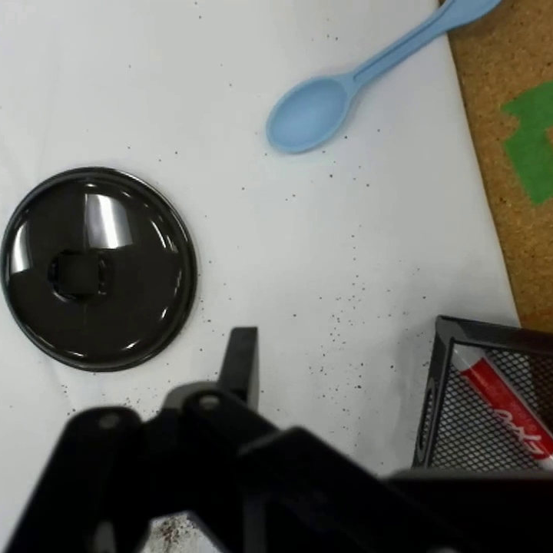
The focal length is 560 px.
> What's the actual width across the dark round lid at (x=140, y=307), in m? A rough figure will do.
0.12
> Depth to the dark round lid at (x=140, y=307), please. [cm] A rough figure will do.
33
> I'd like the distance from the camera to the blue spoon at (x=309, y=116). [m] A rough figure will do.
0.31
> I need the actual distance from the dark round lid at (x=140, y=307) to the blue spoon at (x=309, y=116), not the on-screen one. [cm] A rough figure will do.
15
